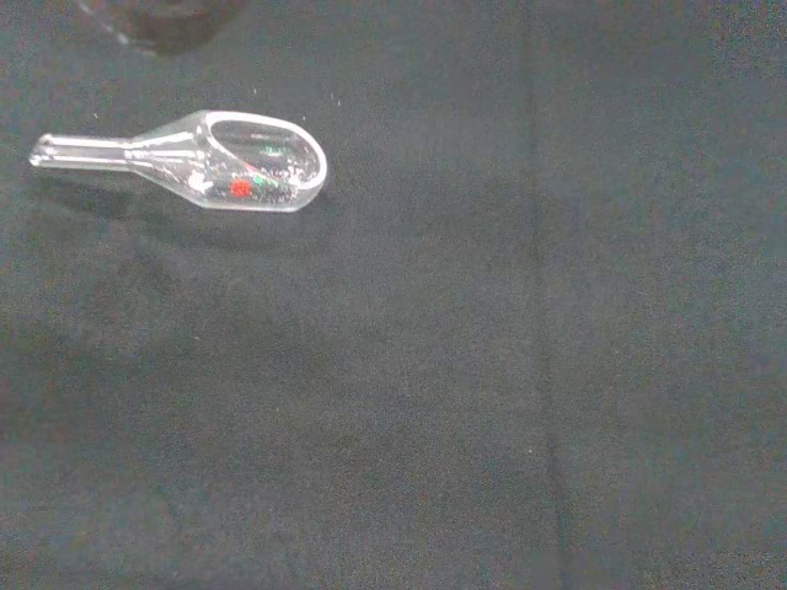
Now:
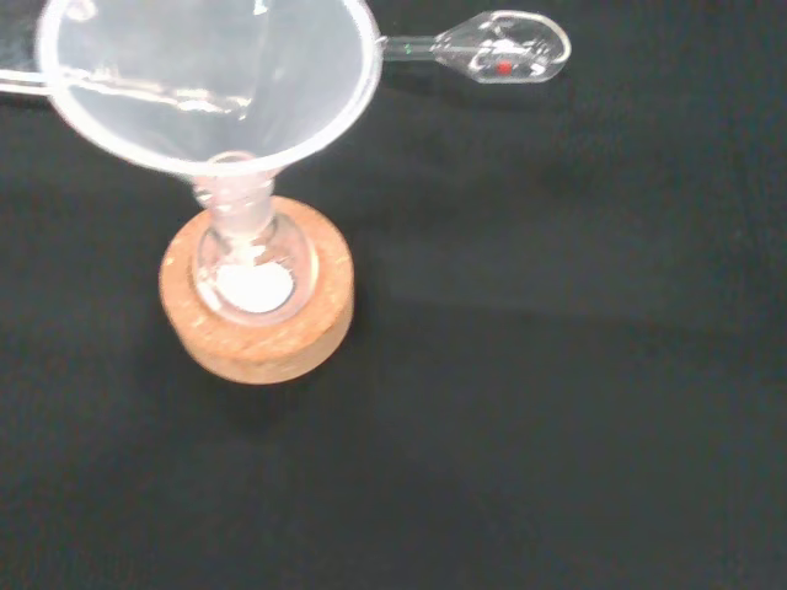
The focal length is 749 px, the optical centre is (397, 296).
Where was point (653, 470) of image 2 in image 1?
out of view
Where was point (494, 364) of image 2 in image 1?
out of view
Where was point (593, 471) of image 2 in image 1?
out of view
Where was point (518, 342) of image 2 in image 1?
out of view
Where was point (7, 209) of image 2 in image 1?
out of view
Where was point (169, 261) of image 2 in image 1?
out of view
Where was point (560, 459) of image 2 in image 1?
out of view
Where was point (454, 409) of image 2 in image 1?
out of view
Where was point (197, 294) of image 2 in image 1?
out of view
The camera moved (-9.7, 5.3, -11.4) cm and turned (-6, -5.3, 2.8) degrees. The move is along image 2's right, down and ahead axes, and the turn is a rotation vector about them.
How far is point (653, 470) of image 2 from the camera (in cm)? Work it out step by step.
Match in image 1: out of view, so can't triangulate
Depth ≈ 31.7 cm
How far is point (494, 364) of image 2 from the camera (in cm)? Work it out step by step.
Match in image 1: out of view, so can't triangulate
Depth ≈ 33.4 cm
